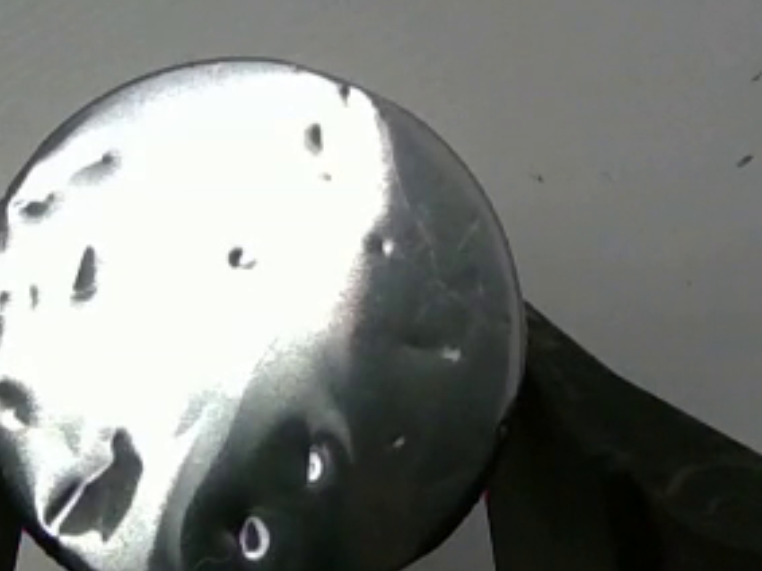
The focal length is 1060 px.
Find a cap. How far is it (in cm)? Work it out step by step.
Position in the image: (238, 340)
Edges: (1, 469), (489, 205)
Apparent size = sqrt((489 - 1)^2 + (469 - 205)^2) = 555 px
True size: about 5.4 cm
Depth = focal length * true size / apparent size = 1060 * 5.4 / 555 = 10.3 cm
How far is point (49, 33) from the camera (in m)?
0.266
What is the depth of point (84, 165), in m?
0.106
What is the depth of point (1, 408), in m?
0.101
